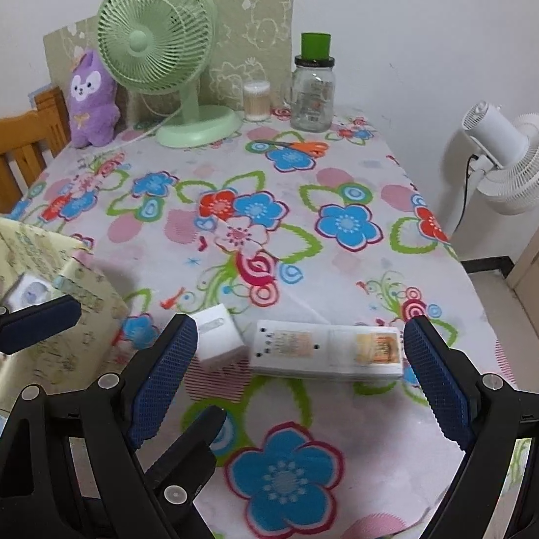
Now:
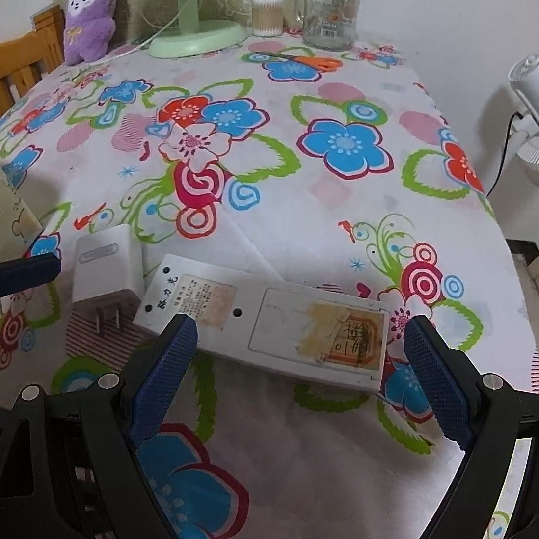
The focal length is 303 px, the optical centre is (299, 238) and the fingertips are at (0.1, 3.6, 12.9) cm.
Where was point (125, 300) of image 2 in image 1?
[241, 352]
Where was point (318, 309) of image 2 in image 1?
[361, 337]
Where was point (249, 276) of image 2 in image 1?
[314, 325]
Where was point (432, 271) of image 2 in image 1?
[419, 303]
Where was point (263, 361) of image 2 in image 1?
[339, 370]
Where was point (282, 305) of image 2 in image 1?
[339, 338]
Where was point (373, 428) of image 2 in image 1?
[404, 399]
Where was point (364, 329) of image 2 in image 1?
[388, 342]
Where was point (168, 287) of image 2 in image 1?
[267, 340]
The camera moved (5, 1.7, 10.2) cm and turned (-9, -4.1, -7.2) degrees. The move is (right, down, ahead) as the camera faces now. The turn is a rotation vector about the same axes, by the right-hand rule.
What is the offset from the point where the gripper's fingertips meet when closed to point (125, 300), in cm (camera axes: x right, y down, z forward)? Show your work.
Match in image 1: (241, 352)
Lens distortion: too large to triangulate
Depth ≈ 13.7 cm
Right of the camera ≈ -9.0 cm
Down from the camera ≈ 3.3 cm
From the fingertips = (right, down, depth) - fingertips = (-9.0, 3.3, 13.7) - (0.1, 3.6, 12.9) = (-9.1, -0.3, 0.8) cm
Would the fingertips close on that exact spot? no
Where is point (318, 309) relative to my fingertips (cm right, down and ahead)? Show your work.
Match in image 1: (361, 337)
Lens distortion: too large to triangulate
Depth ≈ 13.6 cm
Right of the camera = (x - centre x) * depth / focal length = (318 - 299) * 13.6 / 303 = 0.9 cm
Down from the camera = (y - centre y) * depth / focal length = (309 - 238) * 13.6 / 303 = 3.2 cm
From the fingertips = (right, down, depth) - fingertips = (0.9, 3.2, 13.6) - (0.1, 3.6, 12.9) = (0.8, -0.4, 0.7) cm
Would the fingertips close on that exact spot? maybe
